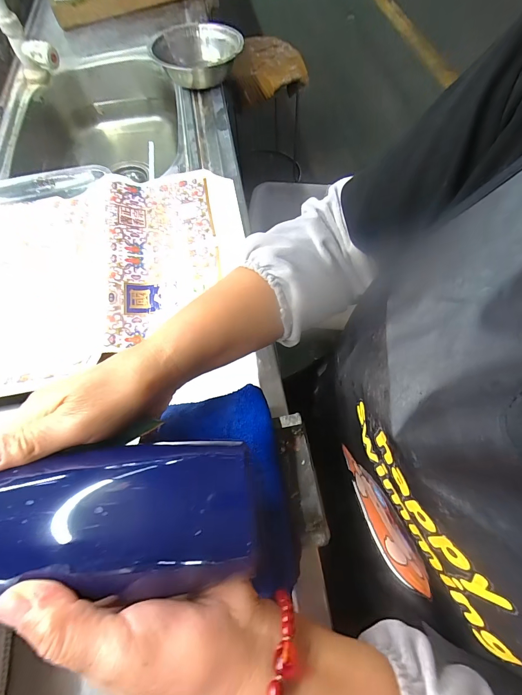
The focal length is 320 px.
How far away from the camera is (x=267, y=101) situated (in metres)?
1.175

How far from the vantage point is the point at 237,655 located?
0.489 ft

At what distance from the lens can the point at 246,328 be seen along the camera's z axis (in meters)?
0.255

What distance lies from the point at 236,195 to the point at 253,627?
0.472 meters

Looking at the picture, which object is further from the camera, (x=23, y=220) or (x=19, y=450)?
(x=23, y=220)

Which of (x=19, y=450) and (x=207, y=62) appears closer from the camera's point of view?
(x=19, y=450)

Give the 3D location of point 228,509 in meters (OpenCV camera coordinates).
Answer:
(-0.018, 0.091, 0.180)

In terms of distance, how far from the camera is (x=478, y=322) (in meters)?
0.158

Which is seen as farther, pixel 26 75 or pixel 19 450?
pixel 26 75

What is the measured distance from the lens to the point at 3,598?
143 millimetres

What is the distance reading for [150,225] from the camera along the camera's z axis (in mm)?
444

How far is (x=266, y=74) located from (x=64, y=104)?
2.390ft

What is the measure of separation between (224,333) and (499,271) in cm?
16.9

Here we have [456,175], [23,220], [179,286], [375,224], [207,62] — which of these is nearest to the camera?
[456,175]

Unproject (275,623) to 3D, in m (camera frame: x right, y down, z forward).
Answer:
(0.008, 0.149, 0.173)

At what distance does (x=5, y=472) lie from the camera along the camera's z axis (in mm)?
179

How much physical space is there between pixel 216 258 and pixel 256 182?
118.9 cm

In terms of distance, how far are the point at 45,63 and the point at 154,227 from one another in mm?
510

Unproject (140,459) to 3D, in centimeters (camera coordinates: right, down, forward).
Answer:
(-7.3, 6.8, 19.4)

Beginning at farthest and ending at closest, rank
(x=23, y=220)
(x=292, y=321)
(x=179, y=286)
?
(x=23, y=220), (x=179, y=286), (x=292, y=321)

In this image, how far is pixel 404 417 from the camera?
0.535 feet

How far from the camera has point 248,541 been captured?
17.3 centimetres

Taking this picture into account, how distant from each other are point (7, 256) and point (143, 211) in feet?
0.679
